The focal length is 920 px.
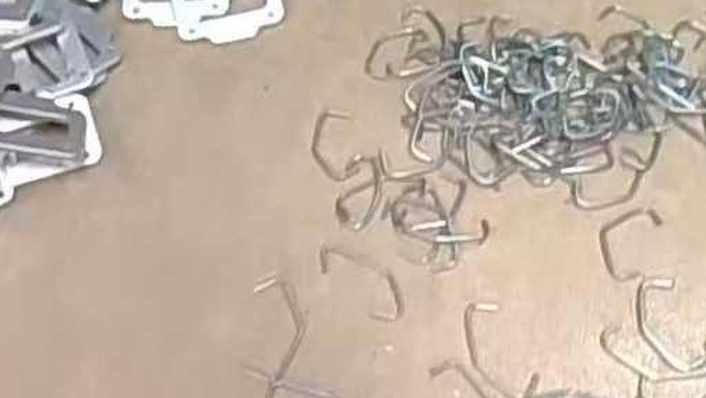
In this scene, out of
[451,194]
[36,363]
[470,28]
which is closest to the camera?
[36,363]

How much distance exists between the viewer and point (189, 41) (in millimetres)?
448

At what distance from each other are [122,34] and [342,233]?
0.512 ft

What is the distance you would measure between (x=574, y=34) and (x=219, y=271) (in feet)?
0.671

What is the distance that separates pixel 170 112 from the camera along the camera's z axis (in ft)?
1.396

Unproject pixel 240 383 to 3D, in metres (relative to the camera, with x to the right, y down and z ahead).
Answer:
(-0.043, 0.071, 0.351)

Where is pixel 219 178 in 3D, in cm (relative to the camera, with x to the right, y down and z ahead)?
(-5.9, -0.9, 40.6)

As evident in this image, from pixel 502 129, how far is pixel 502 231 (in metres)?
0.052

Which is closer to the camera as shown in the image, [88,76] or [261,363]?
[261,363]

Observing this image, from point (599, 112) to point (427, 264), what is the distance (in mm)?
106

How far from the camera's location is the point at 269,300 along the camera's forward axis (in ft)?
1.218

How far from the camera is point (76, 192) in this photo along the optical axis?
0.401 m

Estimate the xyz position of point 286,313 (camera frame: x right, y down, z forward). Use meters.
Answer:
(-0.027, 0.046, 0.369)

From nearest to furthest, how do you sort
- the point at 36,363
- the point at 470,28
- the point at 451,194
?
the point at 36,363 < the point at 451,194 < the point at 470,28

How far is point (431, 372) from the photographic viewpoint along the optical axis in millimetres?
356

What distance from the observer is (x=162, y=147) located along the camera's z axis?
1.363 feet

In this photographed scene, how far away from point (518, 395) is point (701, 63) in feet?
0.612

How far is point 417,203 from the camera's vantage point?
398 mm

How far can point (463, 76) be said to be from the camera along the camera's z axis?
426mm

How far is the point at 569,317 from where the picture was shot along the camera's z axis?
37.0 cm

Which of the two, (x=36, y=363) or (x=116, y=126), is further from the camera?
(x=116, y=126)

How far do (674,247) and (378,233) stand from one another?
0.392 ft

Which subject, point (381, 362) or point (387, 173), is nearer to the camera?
point (381, 362)
